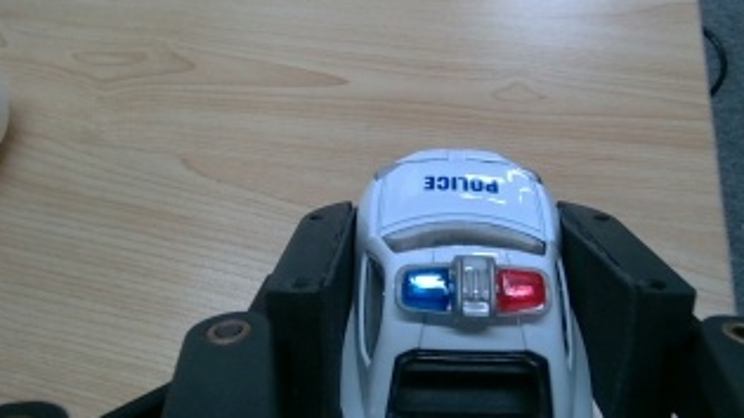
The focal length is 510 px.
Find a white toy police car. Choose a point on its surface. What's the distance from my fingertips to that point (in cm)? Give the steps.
Where the fingertips would meet: at (450, 253), depth: about 11.2 cm
White toy police car: at (468, 393), depth: about 7.9 cm
Ahead = object depth - fingertip depth = 7.9 - 11.2 = -3.3 cm
Right of the fingertips: about 0.0 cm
Down from the fingertips: about 1.9 cm
Distance = sqrt(ahead^2 + right^2 + down^2) = sqrt((-3.3)^2 + 0.0^2 + 1.9^2) = 3.8 cm
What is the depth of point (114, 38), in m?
0.244
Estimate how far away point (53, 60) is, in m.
0.239
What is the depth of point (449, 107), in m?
0.215
